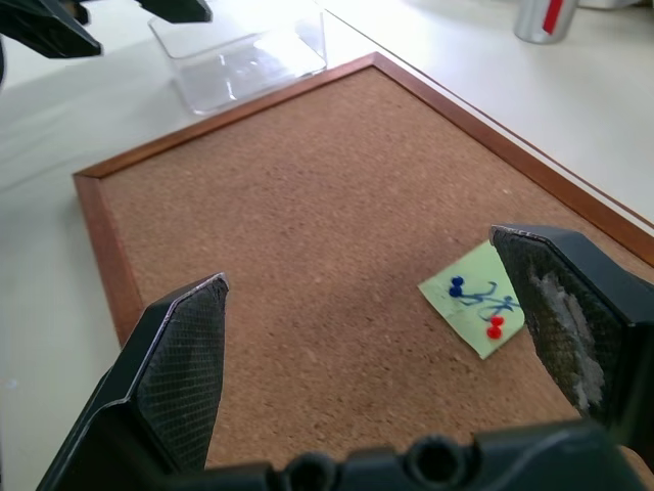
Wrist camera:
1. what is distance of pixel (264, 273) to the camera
9.8in
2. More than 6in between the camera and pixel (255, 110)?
yes
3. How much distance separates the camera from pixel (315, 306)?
9.2in
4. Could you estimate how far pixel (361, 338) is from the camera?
8.7in
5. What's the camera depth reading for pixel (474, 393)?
7.9in
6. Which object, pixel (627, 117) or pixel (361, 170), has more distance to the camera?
pixel (627, 117)
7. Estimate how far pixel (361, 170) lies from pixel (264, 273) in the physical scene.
4.4in
